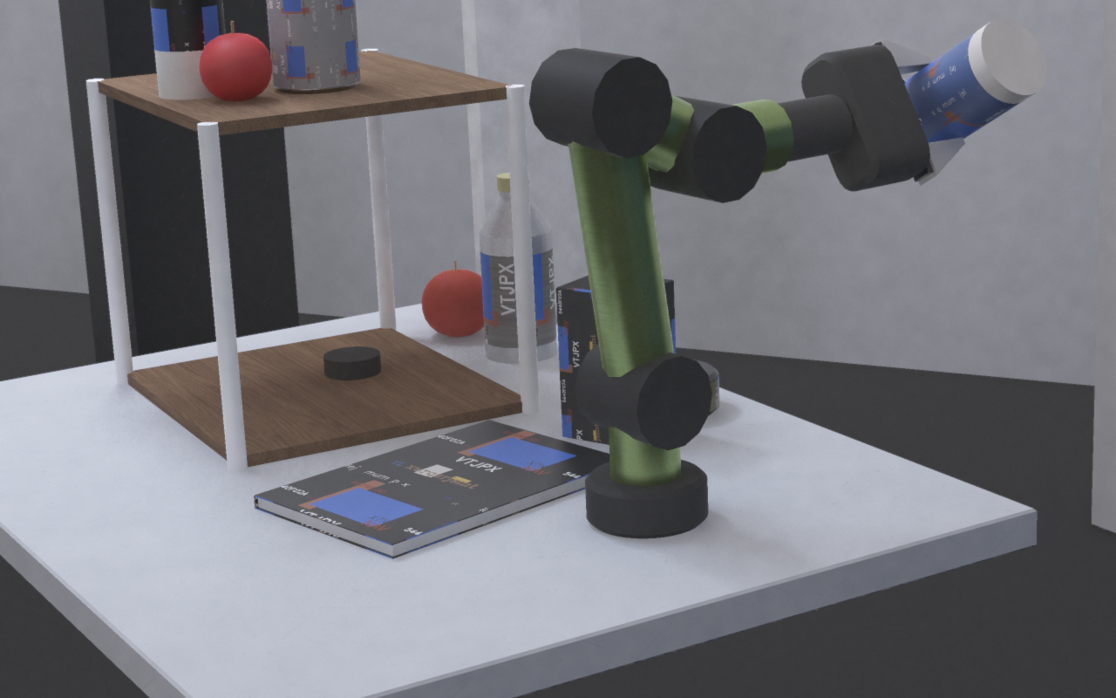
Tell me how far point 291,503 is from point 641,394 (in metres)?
0.294

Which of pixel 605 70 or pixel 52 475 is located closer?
pixel 605 70

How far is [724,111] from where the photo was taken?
1.507 metres

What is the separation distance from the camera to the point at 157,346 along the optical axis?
3.760 metres

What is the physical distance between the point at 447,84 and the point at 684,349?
10.276 feet

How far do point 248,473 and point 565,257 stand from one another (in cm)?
177.1

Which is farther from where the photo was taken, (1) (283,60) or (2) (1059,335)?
(2) (1059,335)

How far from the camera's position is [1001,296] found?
179.20 inches

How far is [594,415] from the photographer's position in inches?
61.81

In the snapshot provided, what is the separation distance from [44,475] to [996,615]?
1.976 m

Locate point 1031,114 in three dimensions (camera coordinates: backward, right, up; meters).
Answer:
(-4.421, 0.974, 0.481)

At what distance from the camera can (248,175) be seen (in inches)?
148.91

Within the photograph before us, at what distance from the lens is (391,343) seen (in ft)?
6.771

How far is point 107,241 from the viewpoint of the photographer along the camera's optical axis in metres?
1.965

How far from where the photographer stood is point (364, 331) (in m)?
2.109

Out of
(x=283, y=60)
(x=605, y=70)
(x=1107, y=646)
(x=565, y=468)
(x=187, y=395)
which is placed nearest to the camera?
(x=605, y=70)

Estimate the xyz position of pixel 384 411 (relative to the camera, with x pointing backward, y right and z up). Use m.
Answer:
(-1.850, -0.149, -0.054)
